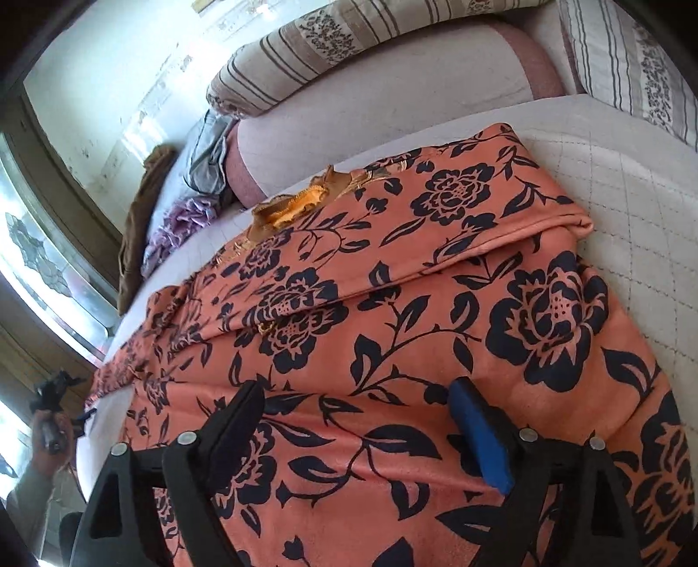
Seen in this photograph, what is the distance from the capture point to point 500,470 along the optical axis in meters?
0.06

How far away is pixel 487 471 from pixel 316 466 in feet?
0.28

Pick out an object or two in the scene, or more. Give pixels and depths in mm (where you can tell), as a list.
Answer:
- pink bolster (392, 109): 437 mm
- pale quilted bed (633, 210)
- gold-trimmed neckline (301, 205)

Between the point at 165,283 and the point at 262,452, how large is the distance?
613 millimetres

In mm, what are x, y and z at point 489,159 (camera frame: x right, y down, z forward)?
(116, -121, 184)

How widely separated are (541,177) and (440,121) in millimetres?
404

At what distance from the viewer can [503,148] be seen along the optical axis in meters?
0.18

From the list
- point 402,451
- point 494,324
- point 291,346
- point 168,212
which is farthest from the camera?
point 168,212

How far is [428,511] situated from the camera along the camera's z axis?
0.279 ft

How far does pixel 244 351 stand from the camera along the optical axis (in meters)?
0.21

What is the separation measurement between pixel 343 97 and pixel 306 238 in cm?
40.3

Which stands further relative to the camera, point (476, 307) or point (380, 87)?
point (380, 87)

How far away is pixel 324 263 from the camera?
0.21 m

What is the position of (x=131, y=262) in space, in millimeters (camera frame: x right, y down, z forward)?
(-784, -139, 711)

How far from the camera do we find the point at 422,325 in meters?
0.14

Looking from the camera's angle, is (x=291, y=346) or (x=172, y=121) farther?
(x=172, y=121)

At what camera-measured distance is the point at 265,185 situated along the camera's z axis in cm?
59.6

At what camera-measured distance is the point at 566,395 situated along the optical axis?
8.3 centimetres
